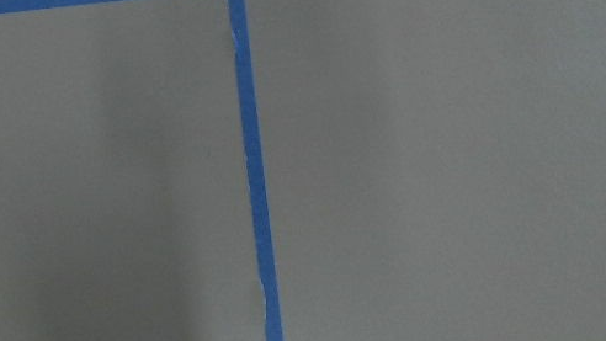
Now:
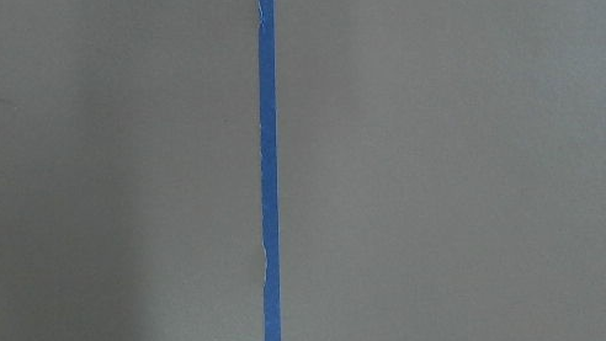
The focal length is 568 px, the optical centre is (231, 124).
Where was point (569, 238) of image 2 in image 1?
[590, 248]
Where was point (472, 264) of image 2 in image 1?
[485, 284]
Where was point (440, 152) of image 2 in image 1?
[438, 168]
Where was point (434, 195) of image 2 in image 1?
[436, 214]
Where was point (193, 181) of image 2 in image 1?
[182, 221]
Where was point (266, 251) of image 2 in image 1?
[263, 288]
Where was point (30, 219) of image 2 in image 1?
[21, 273]
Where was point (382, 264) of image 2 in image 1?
[387, 292]
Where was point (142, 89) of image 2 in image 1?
[121, 131]
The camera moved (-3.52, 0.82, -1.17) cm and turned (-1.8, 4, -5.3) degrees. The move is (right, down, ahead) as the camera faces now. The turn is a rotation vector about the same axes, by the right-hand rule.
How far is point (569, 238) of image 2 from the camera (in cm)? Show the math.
Match in image 1: (590, 248)
Lens distortion: small
Without the rotation = (590, 248) rotated by (1.8, -4, 5.3) degrees = (523, 254)
Shift in x = 523 - 569 = -46 px
Pixels from centre = 523 - 231 = 292 px
Depth = (focal length * move right - pixels from centre * move ahead) / shift = (568 * (-3.52) - 292 * (-1.17)) / (-46) = (-1999.36 - (-341.64)) / (-46) = -1657.72 / (-46) = 36.0 cm
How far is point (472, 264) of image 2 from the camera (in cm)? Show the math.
Match in image 1: (485, 284)
Lens distortion: small
Without the rotation = (485, 284) rotated by (1.8, -4, 5.3) degrees = (423, 281)
Shift in x = 423 - 472 = -49 px
Pixels from centre = 423 - 231 = 192 px
Depth = (focal length * move right - pixels from centre * move ahead) / shift = (568 * (-3.52) - 192 * (-1.17)) / (-49) = (-1999.36 - (-224.64)) / (-49) = -1774.72 / (-49) = 36.2 cm
